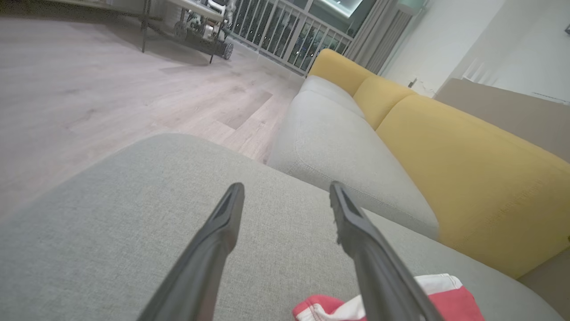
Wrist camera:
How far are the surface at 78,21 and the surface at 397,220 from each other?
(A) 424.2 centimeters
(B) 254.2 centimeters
B
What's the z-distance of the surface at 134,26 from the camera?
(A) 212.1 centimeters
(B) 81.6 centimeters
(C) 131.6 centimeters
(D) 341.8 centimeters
A
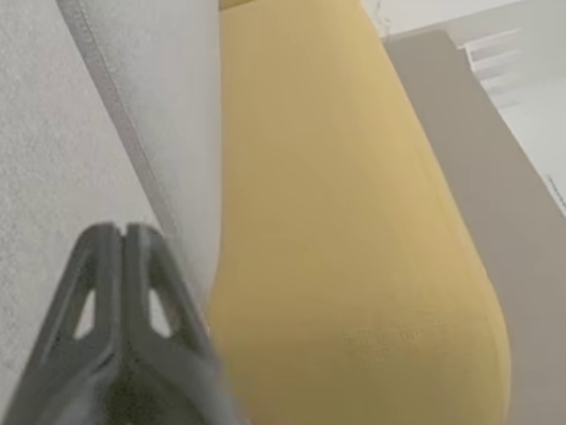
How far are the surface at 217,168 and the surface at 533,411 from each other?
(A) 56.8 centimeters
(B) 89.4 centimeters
A
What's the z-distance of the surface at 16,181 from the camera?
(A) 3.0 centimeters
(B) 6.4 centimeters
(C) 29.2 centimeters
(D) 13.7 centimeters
C
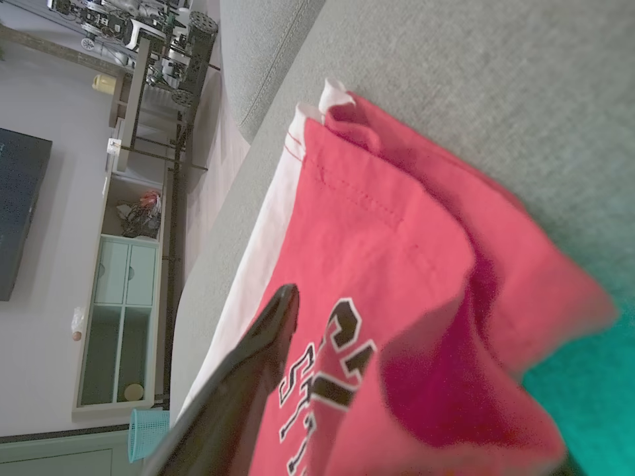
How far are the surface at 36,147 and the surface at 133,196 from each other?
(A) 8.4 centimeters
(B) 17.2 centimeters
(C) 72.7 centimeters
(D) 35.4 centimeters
C
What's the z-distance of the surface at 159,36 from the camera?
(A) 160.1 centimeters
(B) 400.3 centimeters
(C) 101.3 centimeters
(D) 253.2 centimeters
D
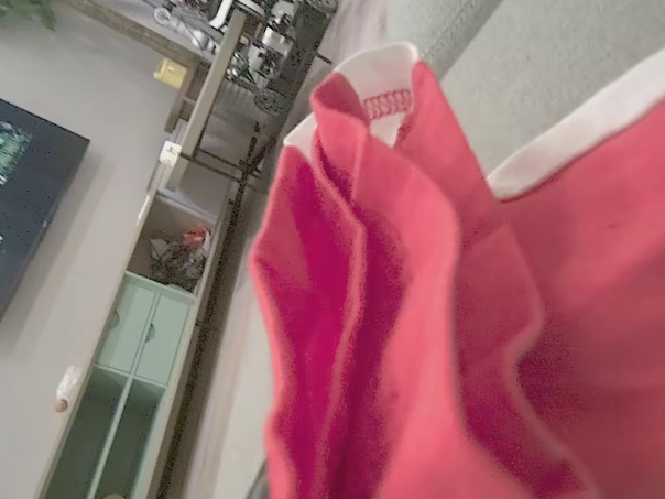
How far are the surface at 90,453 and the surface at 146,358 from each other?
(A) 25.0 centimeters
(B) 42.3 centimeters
B
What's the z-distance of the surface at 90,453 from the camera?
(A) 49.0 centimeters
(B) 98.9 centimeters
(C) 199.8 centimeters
C
